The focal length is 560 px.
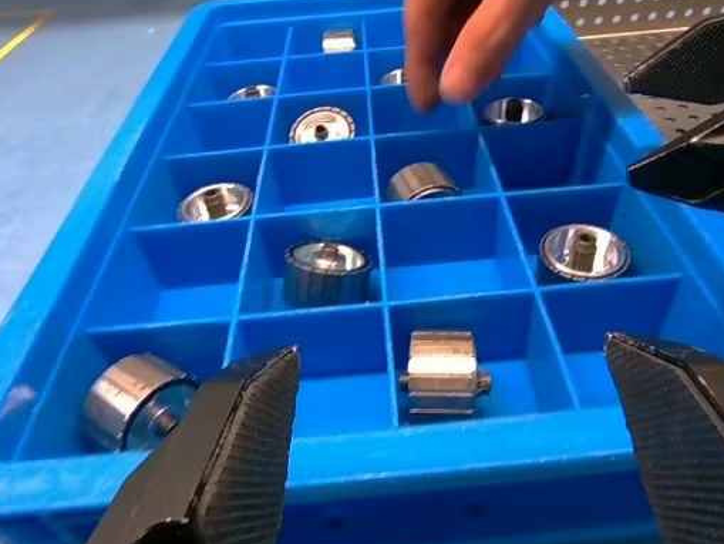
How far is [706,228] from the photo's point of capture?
0.172 m

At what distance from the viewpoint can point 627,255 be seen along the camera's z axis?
208 millimetres

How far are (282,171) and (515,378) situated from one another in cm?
14.9

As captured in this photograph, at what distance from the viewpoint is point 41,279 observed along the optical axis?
0.182 m

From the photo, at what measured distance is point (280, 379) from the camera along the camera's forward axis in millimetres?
97

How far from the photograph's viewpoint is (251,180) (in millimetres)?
274

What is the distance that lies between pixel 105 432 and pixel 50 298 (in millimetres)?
45

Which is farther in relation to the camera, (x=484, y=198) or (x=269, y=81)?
(x=269, y=81)

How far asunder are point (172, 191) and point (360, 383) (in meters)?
0.137

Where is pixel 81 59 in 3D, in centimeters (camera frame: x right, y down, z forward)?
(-23.6, -18.0, 48.7)

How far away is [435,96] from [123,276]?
0.154 meters

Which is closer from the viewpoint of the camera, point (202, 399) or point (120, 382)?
point (202, 399)

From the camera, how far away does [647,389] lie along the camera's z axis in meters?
0.087

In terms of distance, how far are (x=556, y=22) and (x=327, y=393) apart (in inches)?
9.97

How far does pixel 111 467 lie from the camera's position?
0.130 meters

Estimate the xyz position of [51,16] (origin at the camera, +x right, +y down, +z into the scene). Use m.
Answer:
(-0.307, -0.254, 0.575)

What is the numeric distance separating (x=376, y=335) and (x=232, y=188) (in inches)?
4.44

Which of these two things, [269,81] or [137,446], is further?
[269,81]

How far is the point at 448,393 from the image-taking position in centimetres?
17.2

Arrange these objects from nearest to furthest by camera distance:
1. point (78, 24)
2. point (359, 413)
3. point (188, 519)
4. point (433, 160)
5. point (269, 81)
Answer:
point (188, 519), point (359, 413), point (433, 160), point (269, 81), point (78, 24)

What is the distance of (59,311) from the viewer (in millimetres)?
175

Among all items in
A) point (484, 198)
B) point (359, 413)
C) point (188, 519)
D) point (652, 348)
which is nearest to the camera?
point (188, 519)

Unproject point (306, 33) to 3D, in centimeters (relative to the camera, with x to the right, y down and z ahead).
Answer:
(-3.7, -16.0, 38.0)
